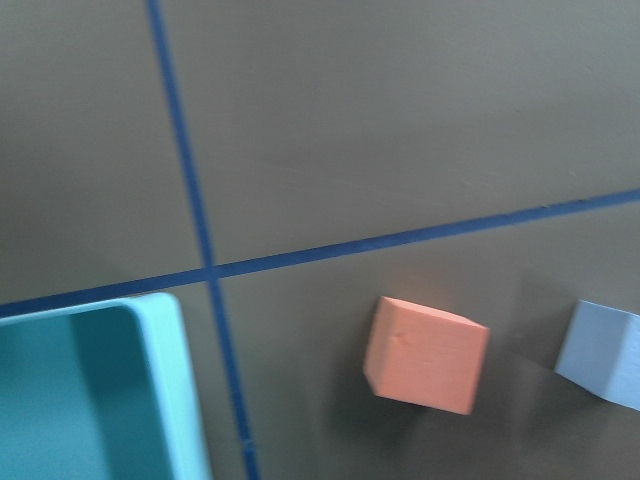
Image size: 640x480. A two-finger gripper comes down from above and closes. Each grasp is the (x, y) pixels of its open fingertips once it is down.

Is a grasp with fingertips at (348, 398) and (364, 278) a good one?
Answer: No

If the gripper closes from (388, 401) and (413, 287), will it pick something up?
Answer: Yes

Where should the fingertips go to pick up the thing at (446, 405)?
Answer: [[416, 406], [423, 292]]

